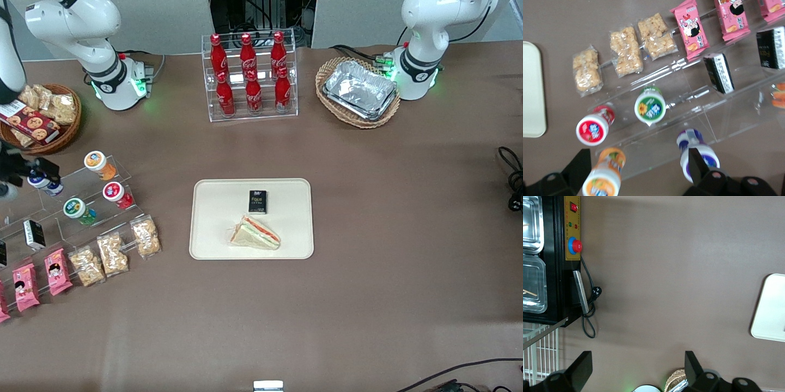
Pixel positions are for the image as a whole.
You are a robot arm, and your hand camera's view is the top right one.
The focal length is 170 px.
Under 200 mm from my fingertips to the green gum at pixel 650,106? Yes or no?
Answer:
Yes.
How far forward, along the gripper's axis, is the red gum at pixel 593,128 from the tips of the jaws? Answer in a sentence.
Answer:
For the fingertips to be even with the red gum at pixel 593,128, the arm must advance 137 mm.
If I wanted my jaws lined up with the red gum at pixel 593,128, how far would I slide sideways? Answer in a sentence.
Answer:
Taken left-right from the claw, the red gum at pixel 593,128 is located 94 mm left.
